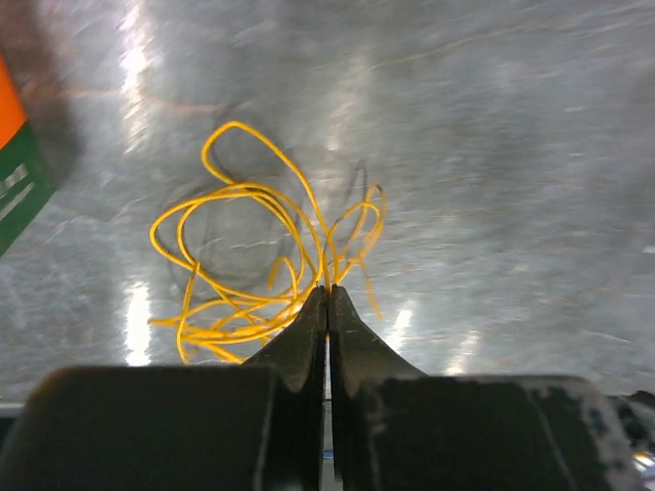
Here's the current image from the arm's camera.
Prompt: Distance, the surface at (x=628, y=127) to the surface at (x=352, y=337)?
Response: 20.4 centimetres.

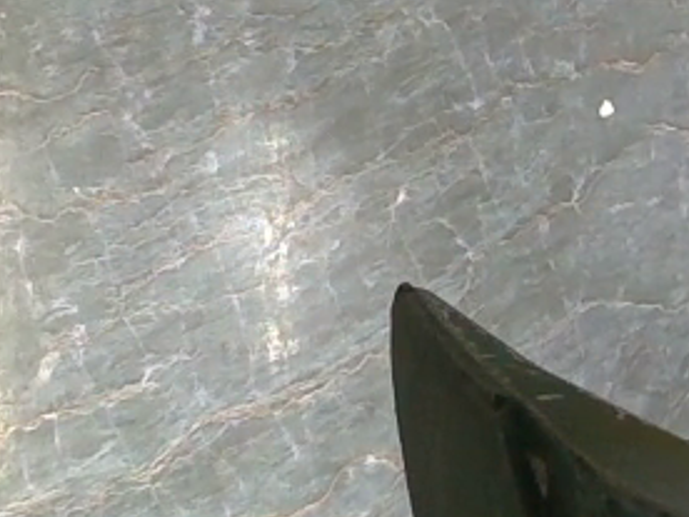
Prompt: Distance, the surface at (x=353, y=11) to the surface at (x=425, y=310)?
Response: 17.6 centimetres.

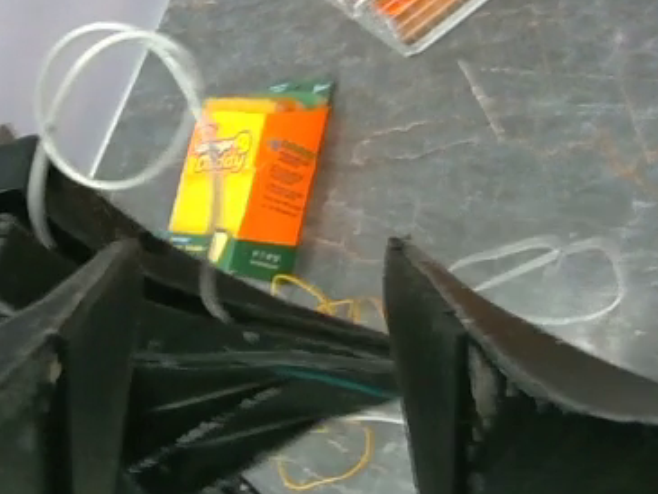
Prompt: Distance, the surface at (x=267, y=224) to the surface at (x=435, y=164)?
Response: 12.3 centimetres.

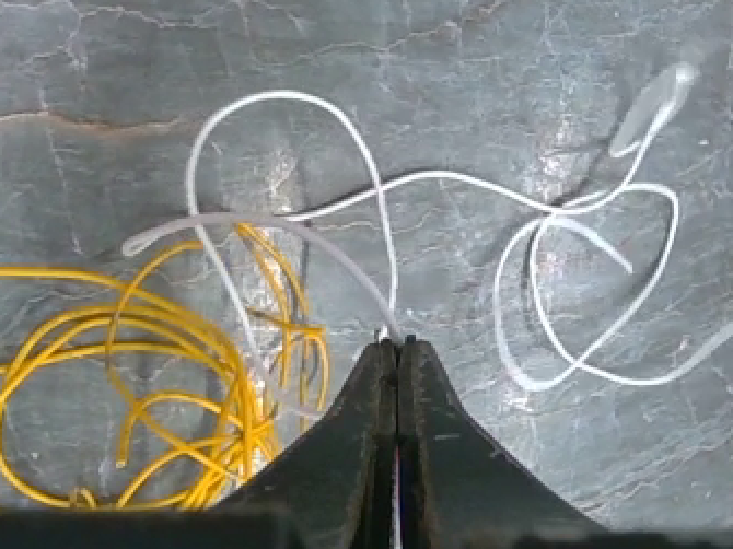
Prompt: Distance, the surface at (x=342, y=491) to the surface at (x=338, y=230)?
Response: 16.6 centimetres.

